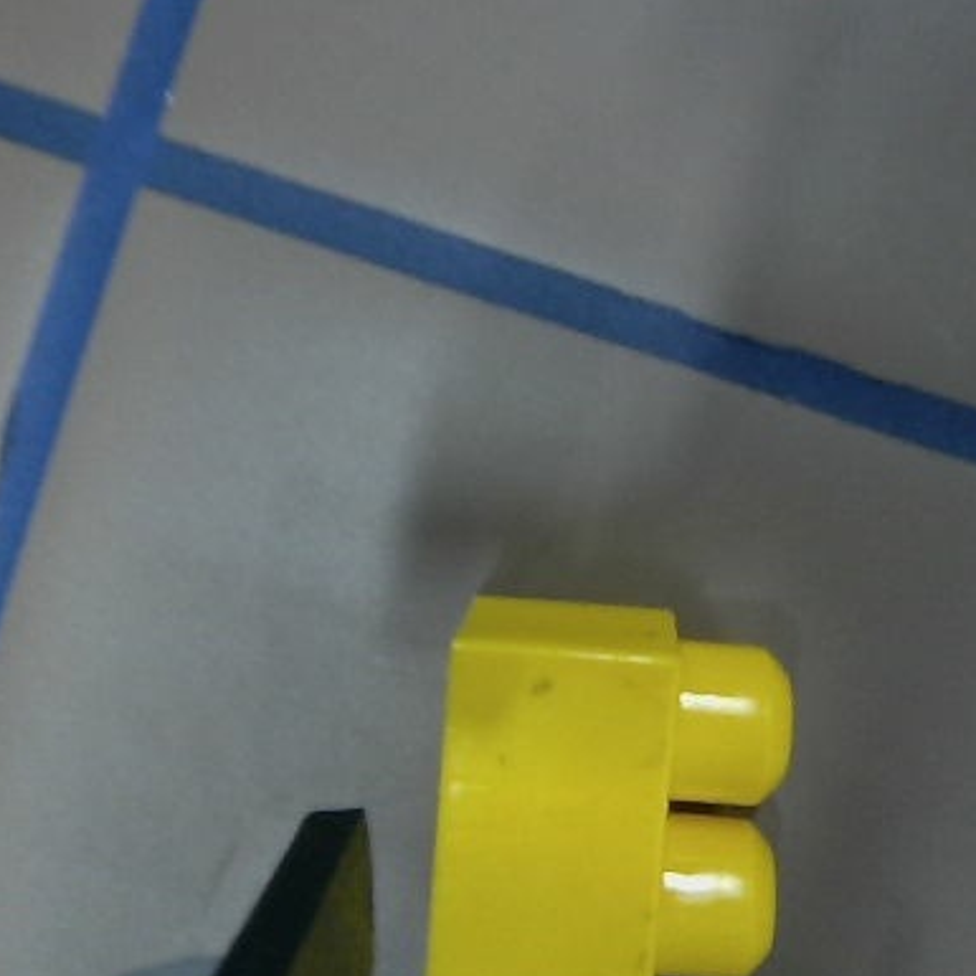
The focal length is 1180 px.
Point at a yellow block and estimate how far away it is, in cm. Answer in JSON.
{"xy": [591, 718], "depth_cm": 19.1}
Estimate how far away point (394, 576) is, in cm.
21.9
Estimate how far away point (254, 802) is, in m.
0.22
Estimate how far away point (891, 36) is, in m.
0.21
